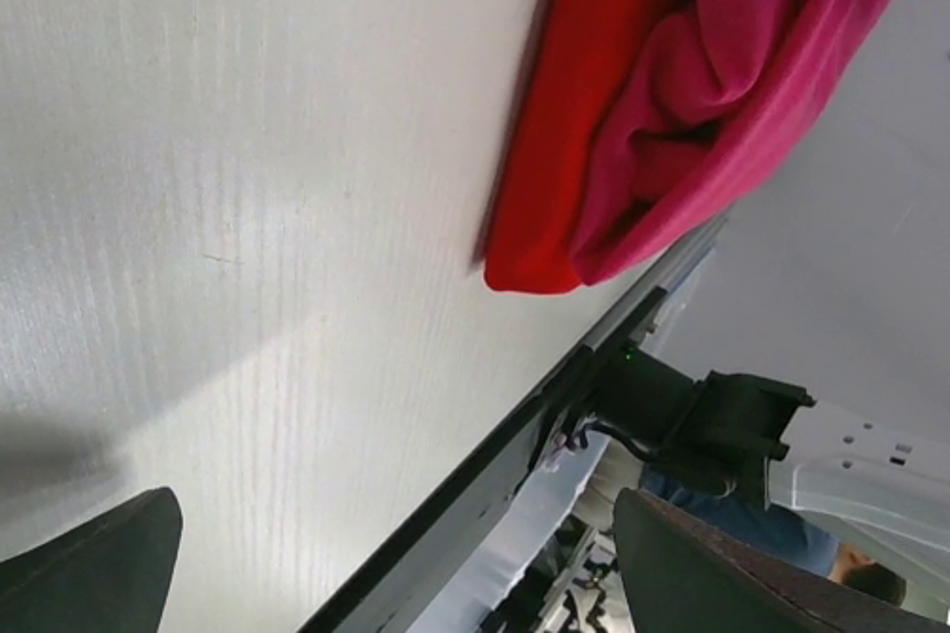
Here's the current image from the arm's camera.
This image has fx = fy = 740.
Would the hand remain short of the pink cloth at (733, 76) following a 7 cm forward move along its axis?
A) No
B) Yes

B) Yes

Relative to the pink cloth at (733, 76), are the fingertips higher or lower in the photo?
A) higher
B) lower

B) lower

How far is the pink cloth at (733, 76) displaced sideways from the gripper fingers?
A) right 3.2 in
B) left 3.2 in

A) right 3.2 in

